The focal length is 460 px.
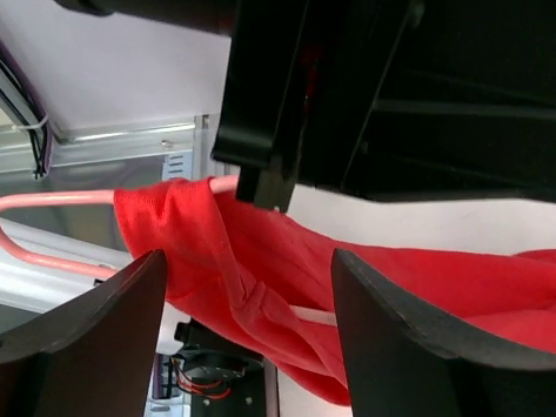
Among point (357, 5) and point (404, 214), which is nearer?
point (357, 5)

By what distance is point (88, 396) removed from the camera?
0.265 feet

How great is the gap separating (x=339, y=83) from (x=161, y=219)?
0.078 m

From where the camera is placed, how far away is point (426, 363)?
7.1 centimetres

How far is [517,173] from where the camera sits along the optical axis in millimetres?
114

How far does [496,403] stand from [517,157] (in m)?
0.076

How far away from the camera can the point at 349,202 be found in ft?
1.750

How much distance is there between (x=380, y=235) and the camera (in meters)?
0.508

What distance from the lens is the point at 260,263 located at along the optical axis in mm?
175

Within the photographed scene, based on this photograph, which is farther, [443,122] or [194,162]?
[194,162]

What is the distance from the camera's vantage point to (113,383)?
9.4cm

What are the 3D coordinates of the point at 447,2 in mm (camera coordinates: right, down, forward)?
(32, -39, 87)

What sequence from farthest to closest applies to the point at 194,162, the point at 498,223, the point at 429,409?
1. the point at 194,162
2. the point at 498,223
3. the point at 429,409

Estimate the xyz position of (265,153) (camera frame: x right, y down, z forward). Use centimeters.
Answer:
(-0.2, -1.0, 8.1)

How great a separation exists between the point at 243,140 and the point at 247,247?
9.3 cm

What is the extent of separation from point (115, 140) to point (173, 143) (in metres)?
0.081

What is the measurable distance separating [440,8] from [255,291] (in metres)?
0.106

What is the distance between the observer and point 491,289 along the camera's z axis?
39.6cm

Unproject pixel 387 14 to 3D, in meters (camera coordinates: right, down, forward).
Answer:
(0.018, -0.033, 0.079)

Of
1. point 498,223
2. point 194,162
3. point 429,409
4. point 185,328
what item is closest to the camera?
point 429,409

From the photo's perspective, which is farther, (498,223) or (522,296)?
(498,223)

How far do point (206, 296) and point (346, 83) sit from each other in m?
0.096

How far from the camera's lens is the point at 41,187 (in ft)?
1.898
